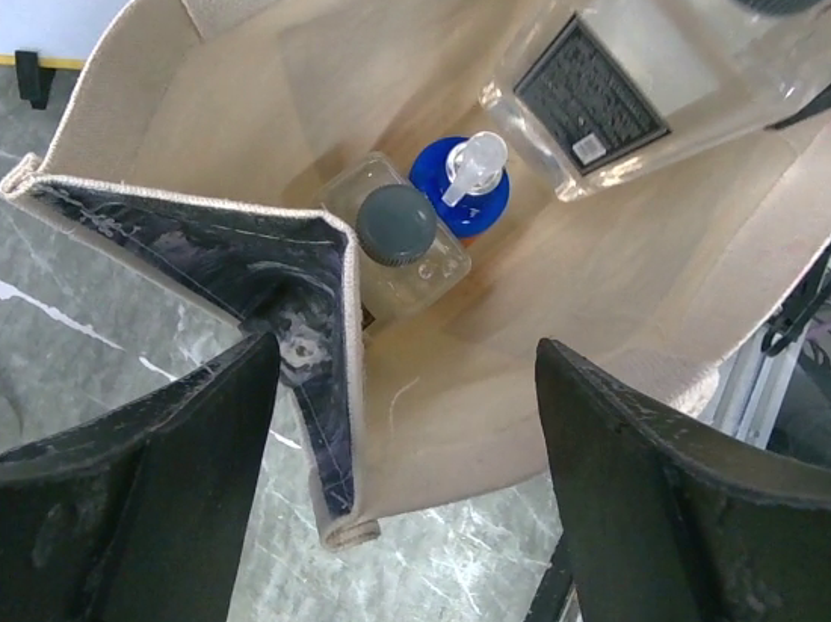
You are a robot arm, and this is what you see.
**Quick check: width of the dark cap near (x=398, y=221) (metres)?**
Width-wise, the dark cap near (x=398, y=221) comes in at 0.036 m.

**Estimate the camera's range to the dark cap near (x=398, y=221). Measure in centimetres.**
Along the camera's viewing axis, the dark cap near (x=398, y=221) is 25.7 cm out.

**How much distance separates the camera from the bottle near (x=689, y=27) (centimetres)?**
The camera sees the bottle near (x=689, y=27) at a depth of 16.0 cm.

